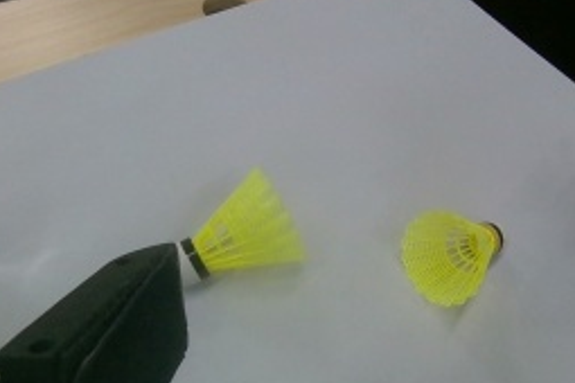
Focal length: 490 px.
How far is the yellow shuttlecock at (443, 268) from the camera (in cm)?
34.0
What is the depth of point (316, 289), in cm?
32.4
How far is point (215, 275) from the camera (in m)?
0.309
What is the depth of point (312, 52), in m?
0.439
